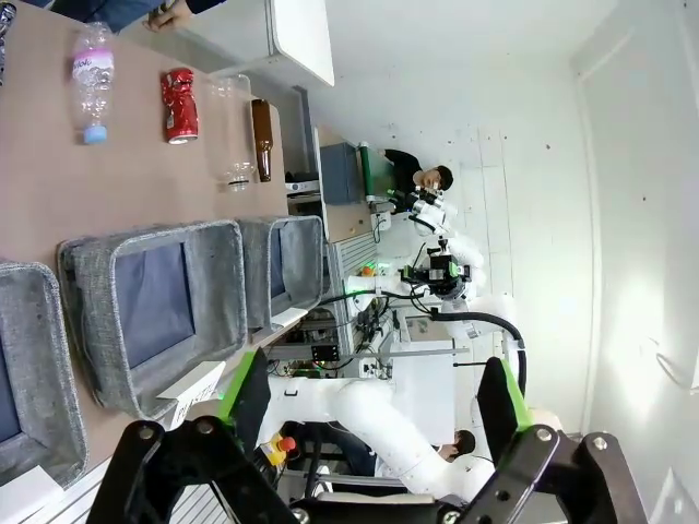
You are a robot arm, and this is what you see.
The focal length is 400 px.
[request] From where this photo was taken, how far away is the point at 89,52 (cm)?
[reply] Approximately 38.5 cm.
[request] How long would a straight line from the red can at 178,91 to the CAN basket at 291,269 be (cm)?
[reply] Approximately 54.1 cm.
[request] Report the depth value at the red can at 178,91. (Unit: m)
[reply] Approximately 0.576 m.
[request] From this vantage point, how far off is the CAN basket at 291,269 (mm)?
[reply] Approximately 1005 mm.
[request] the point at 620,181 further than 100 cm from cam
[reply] Yes.
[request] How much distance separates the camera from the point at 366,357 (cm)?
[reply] Approximately 192.7 cm.
